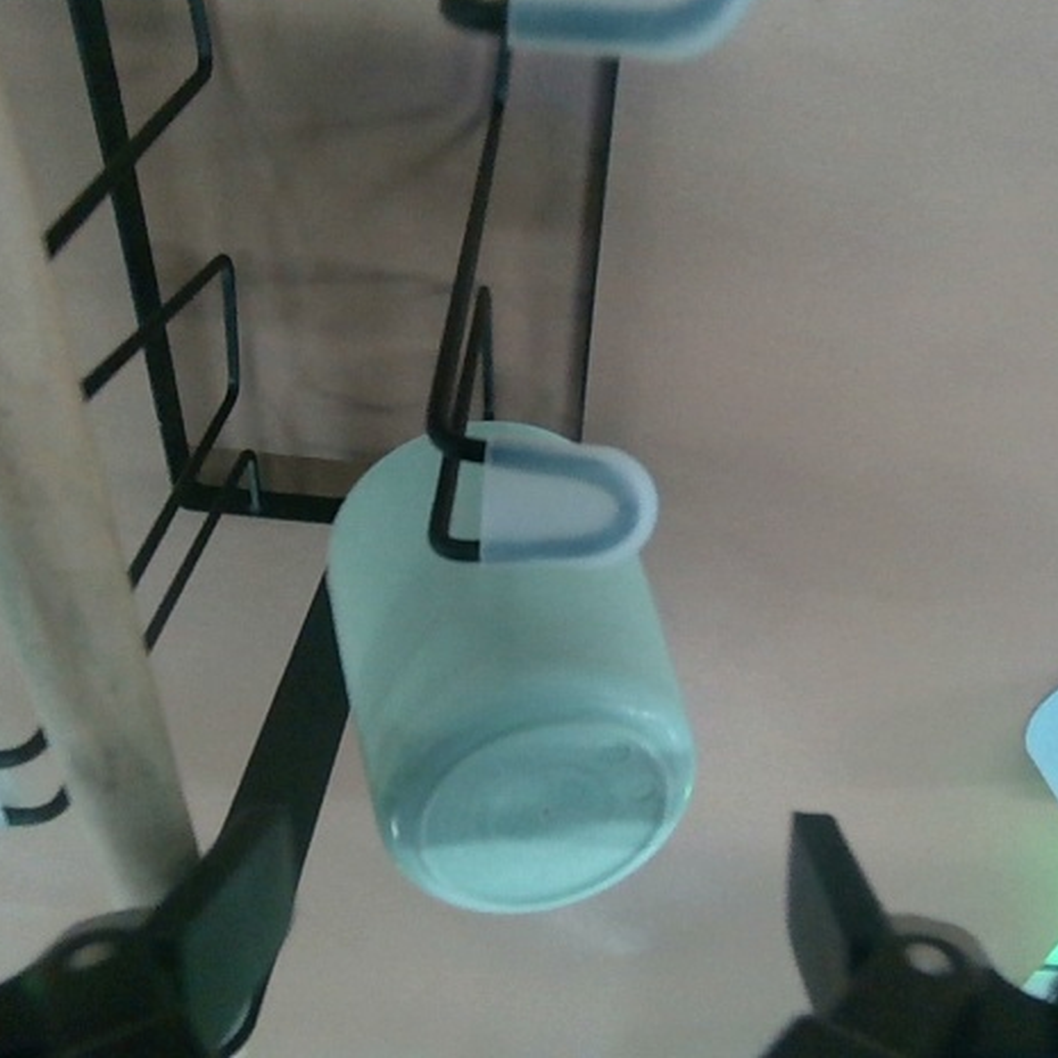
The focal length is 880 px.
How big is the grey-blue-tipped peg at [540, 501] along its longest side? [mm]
It's about 94mm long.

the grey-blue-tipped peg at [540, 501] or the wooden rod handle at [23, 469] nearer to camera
The wooden rod handle sits closer.

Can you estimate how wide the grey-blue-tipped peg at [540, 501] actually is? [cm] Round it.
Just about 6cm.

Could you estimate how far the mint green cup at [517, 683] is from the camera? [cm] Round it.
Looks like 15cm.

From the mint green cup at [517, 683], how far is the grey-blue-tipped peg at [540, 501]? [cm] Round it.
Looks like 4cm.

